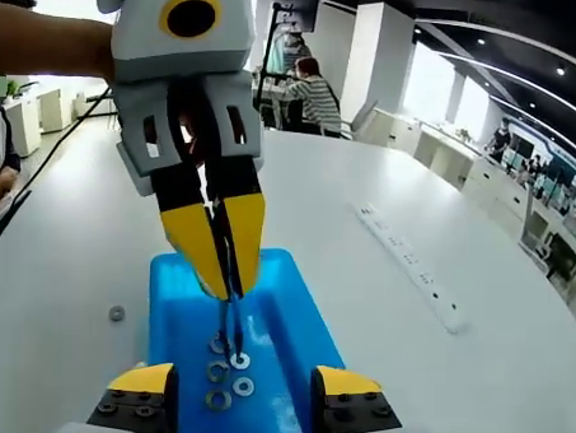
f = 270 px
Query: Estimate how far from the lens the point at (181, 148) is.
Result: Estimated at 0.126 metres.
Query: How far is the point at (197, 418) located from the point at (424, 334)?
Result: Best guess: 0.248 metres.
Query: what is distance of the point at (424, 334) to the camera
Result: I'd say 0.257 metres.
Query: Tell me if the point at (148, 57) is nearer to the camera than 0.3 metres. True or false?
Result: True.
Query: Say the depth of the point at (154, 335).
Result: About 0.144 metres from the camera.
